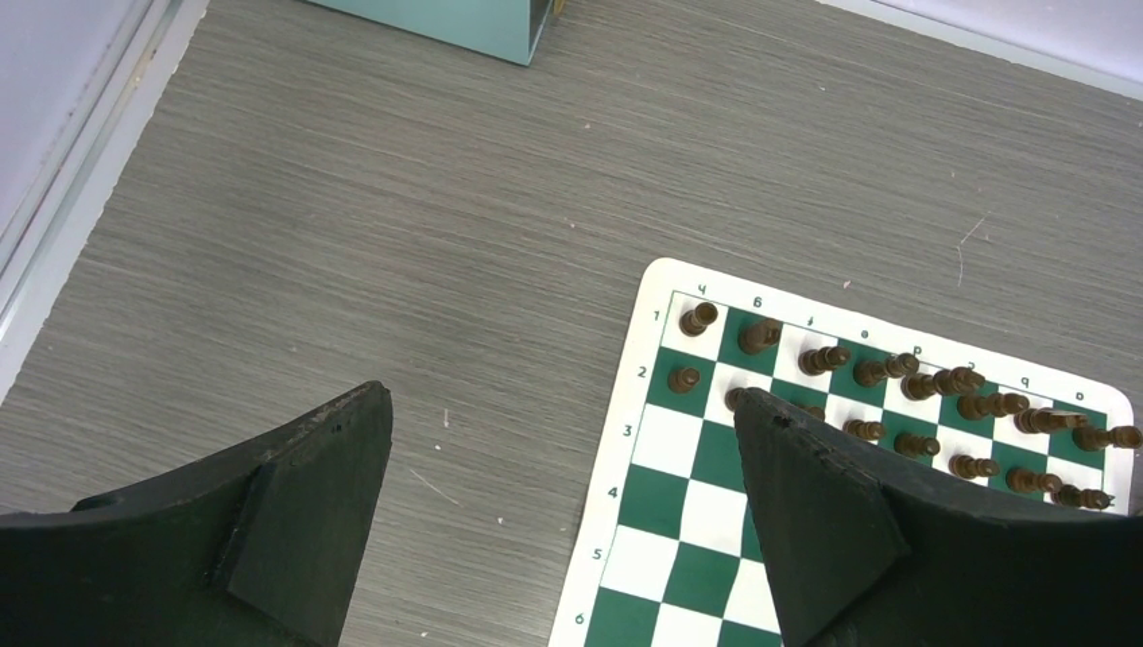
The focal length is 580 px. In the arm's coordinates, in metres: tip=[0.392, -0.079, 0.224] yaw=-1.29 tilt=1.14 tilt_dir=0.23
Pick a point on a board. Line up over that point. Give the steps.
Board: at (665, 585)
Spot straight below the gripper: (530, 445)
Gap right in the picture ≈ 0.079 m
Gap up in the picture ≈ -0.079 m
Picture right, in the arm's axes = (cos(yaw), sin(yaw)) = (cos(-1.29), sin(-1.29)) = (0.277, -0.961)
Picture up, in the arm's axes = (-sin(yaw), cos(yaw)) = (0.961, 0.277)
Move = gap right × picture right + gap up × picture up = 0.079 × (0.277, -0.961) + (-0.079) × (0.961, 0.277) = (-0.054, -0.098) m
Goal = tip + move = (0.392, -0.079) + (-0.054, -0.098) = (0.338, -0.177) m
Distance to move = √((-0.054)² + (-0.098)²) = 0.112 m
Lined up to begin with (within 0.02 m)? 0.112 ≥ 0.02, so no
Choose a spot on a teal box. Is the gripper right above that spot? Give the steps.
Teal box: at (493, 27)
Spot straight below the gripper: (530, 445)
Gap right in the picture ≈ -0.029 m
Gap up in the picture ≈ 0.252 m
Picture right, in the arm's axes = (cos(yaw), sin(yaw)) = (cos(-1.29), sin(-1.29)) = (0.277, -0.961)
Picture up, in the arm's axes = (-sin(yaw), cos(yaw)) = (0.961, 0.277)
Move = gap right × picture right + gap up × picture up = -0.029 × (0.277, -0.961) + 0.252 × (0.961, 0.277) = (0.234, 0.098) m
Goal = tip + move = (0.392, -0.079) + (0.234, 0.098) = (0.626, 0.019) m
Distance to move = √(0.234² + 0.098²) = 0.254 m
Lined up (within 0.02 m)? 0.254 ≥ 0.02, so no
